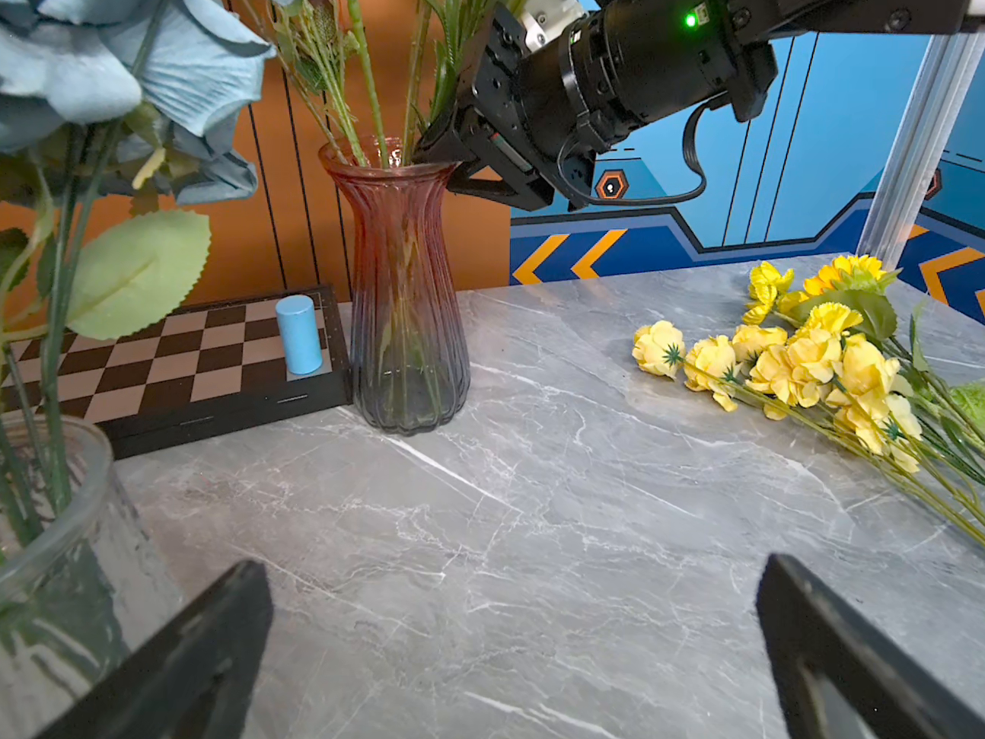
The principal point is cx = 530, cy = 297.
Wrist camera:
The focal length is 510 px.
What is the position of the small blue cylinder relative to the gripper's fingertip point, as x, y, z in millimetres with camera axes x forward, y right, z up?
323, -180, 40
